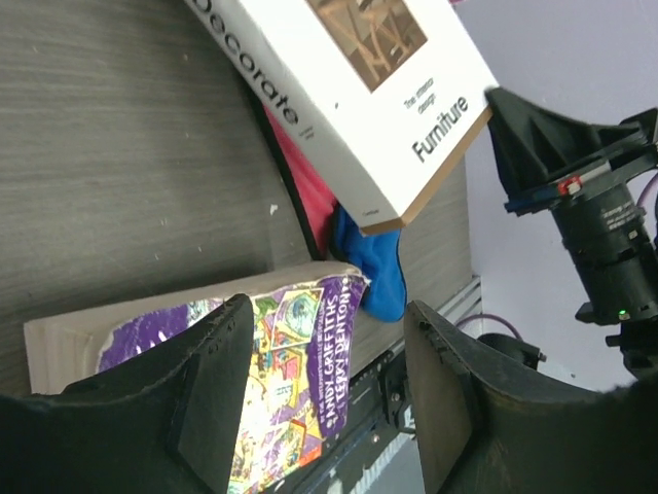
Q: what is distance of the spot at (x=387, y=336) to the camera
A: Around 21.3 inches
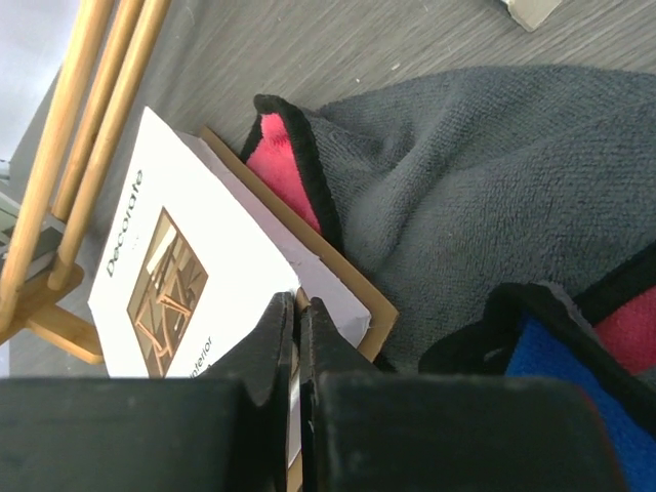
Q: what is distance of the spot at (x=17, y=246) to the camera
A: Around 11.4 inches
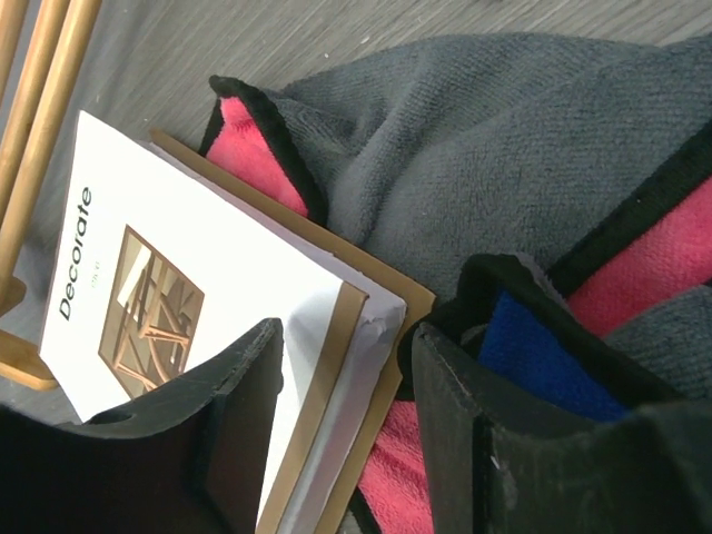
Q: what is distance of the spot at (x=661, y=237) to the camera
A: Around 5.0 inches
